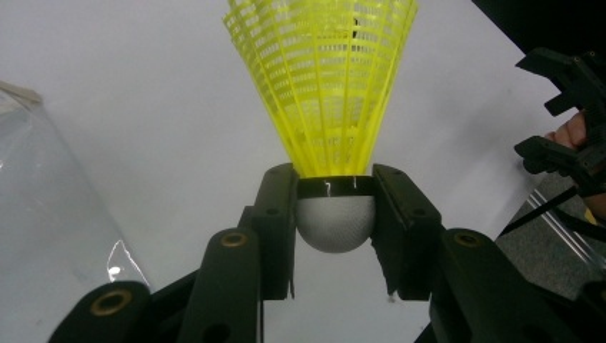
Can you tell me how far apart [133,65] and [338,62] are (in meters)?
0.291

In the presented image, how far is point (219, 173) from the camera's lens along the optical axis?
290mm

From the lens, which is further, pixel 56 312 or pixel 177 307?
pixel 56 312

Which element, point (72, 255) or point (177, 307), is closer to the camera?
point (177, 307)

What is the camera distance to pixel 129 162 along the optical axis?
27.3 centimetres

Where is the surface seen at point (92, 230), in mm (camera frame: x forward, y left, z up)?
(246, 169, -47)

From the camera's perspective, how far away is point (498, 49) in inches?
17.62

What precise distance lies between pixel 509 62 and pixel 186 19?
1.440 ft

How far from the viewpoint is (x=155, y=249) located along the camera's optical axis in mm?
255

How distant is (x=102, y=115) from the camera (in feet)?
0.918

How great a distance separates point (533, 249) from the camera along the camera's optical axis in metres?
1.156

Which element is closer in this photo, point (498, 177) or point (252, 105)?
point (252, 105)

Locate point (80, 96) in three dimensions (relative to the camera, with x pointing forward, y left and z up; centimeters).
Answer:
(28.0, 20.3, 6.9)

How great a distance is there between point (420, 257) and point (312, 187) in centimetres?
3.5

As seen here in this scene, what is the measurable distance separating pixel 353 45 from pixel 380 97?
0.67 inches

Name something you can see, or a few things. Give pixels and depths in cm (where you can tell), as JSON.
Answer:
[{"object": "mesh skirt", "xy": [322, 79]}, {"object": "cork", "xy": [333, 222], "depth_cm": 9.0}]

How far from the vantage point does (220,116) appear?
30.8 centimetres

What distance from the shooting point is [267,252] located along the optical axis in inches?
2.98
